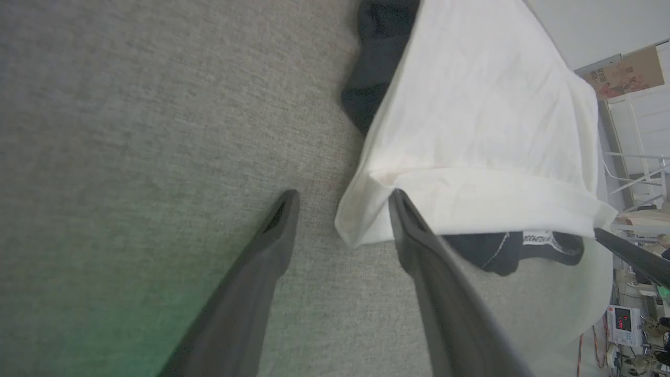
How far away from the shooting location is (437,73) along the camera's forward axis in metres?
0.167

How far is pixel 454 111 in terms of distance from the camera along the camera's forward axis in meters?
0.177

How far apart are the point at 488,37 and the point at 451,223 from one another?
0.502ft

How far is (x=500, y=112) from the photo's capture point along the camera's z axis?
8.02 inches

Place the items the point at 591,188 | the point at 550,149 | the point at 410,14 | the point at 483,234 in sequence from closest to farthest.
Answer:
the point at 410,14 < the point at 483,234 < the point at 550,149 < the point at 591,188

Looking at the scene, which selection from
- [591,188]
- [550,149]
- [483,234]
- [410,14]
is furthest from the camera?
[591,188]

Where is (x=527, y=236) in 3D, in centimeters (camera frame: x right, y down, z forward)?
(17.3, 5.2, 22.4)

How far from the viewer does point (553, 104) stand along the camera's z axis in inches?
9.75

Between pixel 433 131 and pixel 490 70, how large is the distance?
0.288 feet

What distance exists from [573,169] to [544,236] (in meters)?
0.089

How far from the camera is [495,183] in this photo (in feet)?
0.635

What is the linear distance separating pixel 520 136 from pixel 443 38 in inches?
4.51

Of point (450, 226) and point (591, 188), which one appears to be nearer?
point (450, 226)

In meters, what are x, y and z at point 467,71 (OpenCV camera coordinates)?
(0.097, -0.078, 0.186)

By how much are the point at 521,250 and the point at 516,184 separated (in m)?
0.054

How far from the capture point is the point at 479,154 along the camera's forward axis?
0.624ft

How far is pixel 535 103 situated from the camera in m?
0.233

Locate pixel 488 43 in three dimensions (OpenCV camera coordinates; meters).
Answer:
(0.122, -0.106, 0.199)

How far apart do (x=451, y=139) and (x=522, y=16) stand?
161mm

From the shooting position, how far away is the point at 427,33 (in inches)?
6.29

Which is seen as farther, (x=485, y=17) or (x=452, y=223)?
(x=485, y=17)

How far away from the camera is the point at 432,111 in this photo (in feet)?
0.538

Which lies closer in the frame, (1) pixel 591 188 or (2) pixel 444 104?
(2) pixel 444 104
